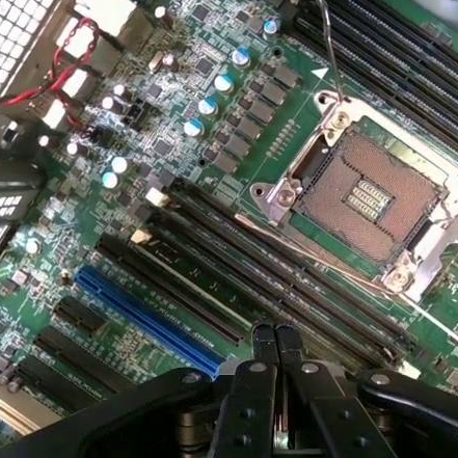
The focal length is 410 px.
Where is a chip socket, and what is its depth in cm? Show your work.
Location: (365, 197)
Edge pixels: (319, 166), (416, 231)
Apparent size = √((416 - 319)² + (231 - 166)²) = 117 px
Actual size ≈ 5.8 cm
Distance from the camera = focal length · actual size / apparent size = 410 · 5.8 / 117 = 20.3 cm
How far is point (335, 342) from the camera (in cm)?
20.8
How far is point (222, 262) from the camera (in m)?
0.209
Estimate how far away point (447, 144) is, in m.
0.201
